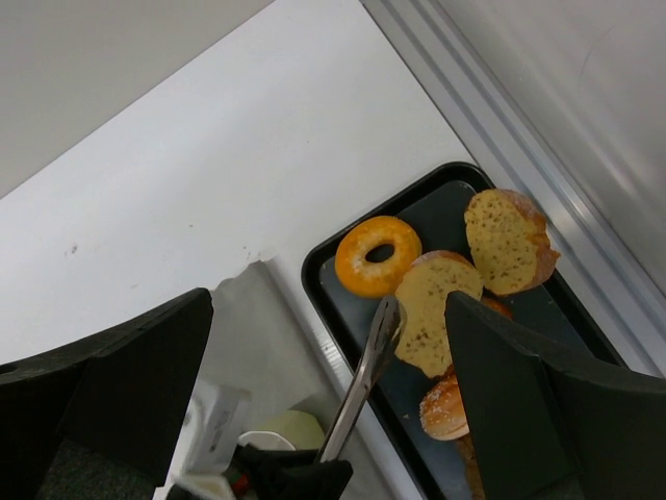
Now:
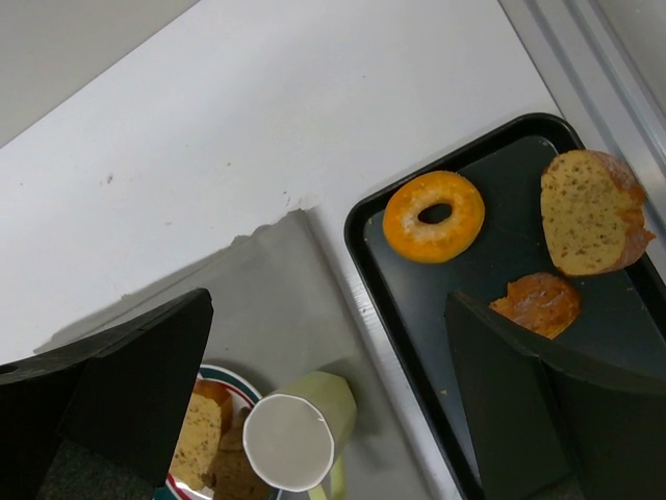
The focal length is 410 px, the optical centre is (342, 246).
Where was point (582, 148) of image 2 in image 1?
[493, 187]
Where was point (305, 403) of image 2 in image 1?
[277, 436]
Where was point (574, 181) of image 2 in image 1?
[490, 215]
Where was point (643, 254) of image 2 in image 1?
[554, 271]
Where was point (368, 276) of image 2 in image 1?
[327, 316]
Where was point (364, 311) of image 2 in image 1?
[326, 349]
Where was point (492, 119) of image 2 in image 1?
[420, 169]
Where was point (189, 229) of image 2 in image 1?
[155, 289]
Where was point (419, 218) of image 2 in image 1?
[366, 258]
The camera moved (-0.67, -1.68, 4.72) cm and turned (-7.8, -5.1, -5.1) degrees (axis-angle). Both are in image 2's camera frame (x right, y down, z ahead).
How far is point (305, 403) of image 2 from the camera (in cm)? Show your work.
In image 1: (277, 436)
Lens distortion: small
With the camera's turn undone = (277, 436) rotated by (7.8, 5.1, 5.1) degrees = (303, 366)
Parallax in y = 366 - 403 = -37 px
Pixels from centre = 366 - 246 = 120 px
Depth = (focal length · move down - pixels from centre · move ahead) / parallax = (410 · (-1.68) - 120 · 4.72) / (-37) = (-688.8 - 566.4) / (-37) = -1255.2 / (-37) = 33.9 cm
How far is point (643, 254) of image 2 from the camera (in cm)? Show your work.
In image 1: (554, 271)
Lens distortion: small
With the camera's turn undone = (554, 271) rotated by (7.8, 5.1, 5.1) degrees = (601, 236)
Parallax in x = 601 - 643 = -42 px
Pixels from centre = 601 - 342 = 259 px
Depth = (focal length · move right - pixels from centre · move ahead) / parallax = (410 · (-0.67) - 259 · 4.72) / (-42) = (-274.7 - 1222.48) / (-42) = -1497.18 / (-42) = 35.6 cm
